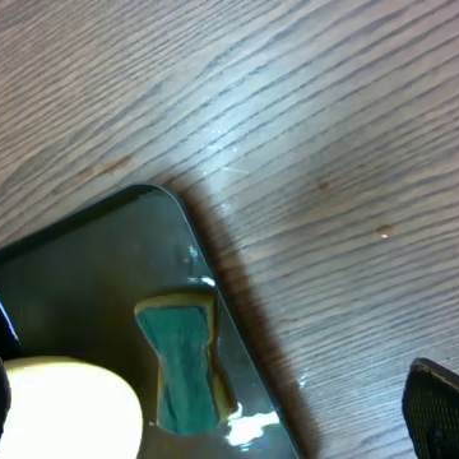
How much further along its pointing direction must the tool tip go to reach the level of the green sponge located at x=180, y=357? 0.139 m
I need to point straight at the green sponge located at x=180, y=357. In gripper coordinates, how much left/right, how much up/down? 0.016 m to the left; 0.118 m down
